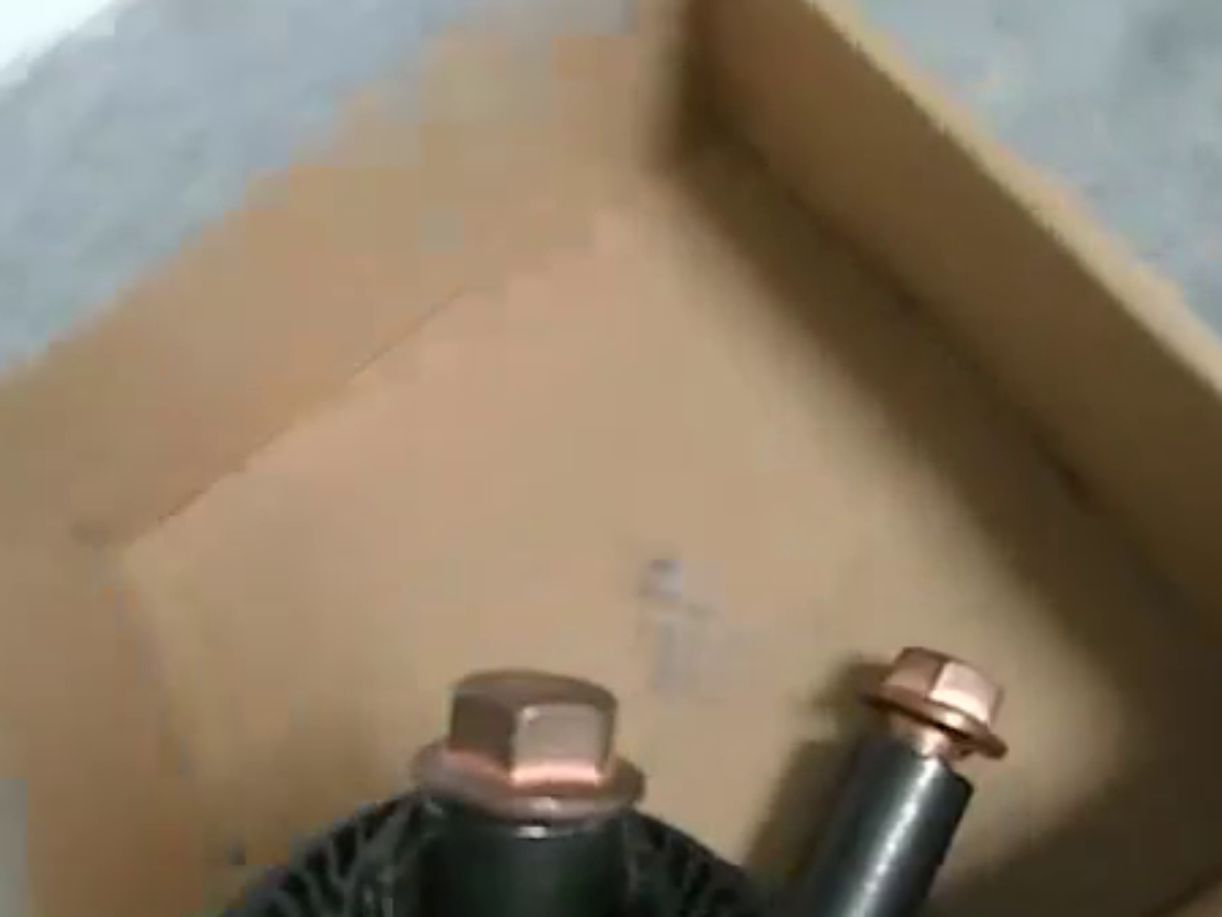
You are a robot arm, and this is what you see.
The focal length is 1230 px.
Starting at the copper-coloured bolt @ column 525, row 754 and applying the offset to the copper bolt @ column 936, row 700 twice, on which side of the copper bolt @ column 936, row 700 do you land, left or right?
right
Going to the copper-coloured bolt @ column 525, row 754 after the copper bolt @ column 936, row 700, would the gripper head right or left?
left
